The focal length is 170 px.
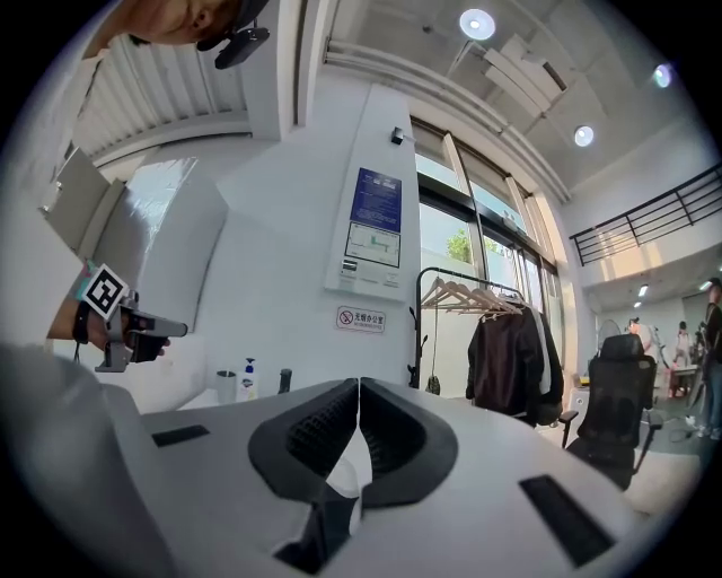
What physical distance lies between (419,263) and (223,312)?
1037mm

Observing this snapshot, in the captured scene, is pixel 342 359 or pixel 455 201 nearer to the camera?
pixel 342 359

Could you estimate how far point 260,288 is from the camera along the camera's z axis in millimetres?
730

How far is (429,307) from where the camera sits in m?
1.05

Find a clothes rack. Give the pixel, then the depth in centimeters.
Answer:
(495,339), 98.2 centimeters

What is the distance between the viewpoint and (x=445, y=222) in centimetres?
163.3

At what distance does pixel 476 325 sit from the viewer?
1.28 metres

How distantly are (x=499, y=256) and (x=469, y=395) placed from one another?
1.64 metres

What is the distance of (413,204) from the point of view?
3.388 ft

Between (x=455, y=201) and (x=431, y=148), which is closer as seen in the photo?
(x=455, y=201)

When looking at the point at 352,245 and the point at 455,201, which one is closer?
the point at 352,245

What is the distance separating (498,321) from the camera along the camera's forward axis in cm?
99.1

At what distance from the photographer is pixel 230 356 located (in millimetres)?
627

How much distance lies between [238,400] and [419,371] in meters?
0.79

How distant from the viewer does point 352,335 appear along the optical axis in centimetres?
80.7

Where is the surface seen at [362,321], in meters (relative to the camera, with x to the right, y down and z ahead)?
(0.000, 0.142, 0.835)

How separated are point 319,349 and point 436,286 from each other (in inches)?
27.77

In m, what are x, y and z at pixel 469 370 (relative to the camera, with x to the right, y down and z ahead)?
(0.840, 0.613, 1.139)
